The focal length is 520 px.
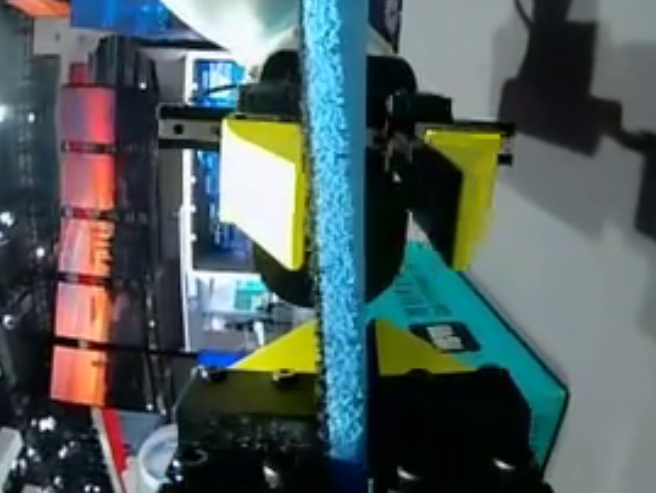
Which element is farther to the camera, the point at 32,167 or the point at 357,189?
the point at 32,167

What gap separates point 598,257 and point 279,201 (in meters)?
0.295

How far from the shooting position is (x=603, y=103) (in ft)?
1.030

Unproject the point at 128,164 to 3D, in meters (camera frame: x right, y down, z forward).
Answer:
(-2.577, -0.947, 6.238)

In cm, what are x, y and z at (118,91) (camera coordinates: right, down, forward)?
(-275.1, -187.0, 608.2)

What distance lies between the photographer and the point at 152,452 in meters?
4.794

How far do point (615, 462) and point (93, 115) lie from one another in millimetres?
6856

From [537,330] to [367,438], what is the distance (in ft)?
1.260

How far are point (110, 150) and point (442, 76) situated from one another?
6347mm

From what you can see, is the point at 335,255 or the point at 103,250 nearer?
the point at 335,255

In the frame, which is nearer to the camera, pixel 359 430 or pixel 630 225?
pixel 359 430

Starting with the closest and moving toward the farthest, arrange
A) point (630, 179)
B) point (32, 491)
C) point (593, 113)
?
point (630, 179) < point (593, 113) < point (32, 491)

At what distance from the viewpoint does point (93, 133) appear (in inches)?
240.83

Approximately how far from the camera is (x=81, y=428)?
6522mm

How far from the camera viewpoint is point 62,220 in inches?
245.14

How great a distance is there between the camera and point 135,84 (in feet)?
19.984

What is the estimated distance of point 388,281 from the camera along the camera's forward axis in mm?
234

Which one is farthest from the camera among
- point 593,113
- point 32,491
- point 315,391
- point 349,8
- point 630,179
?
point 32,491

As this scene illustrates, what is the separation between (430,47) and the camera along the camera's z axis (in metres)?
0.684

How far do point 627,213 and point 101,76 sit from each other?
687.3 cm

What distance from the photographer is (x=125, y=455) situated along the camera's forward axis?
657.0 centimetres

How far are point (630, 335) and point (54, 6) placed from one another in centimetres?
691.3

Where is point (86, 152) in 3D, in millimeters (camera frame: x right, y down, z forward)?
(-3161, -1075, 6143)
